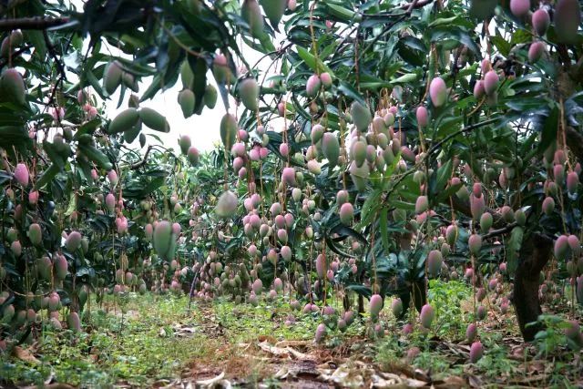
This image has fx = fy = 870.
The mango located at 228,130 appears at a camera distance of 2.8 m.
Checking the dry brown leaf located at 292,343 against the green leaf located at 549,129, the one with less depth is the green leaf.
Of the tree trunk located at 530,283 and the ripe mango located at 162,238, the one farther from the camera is the tree trunk.
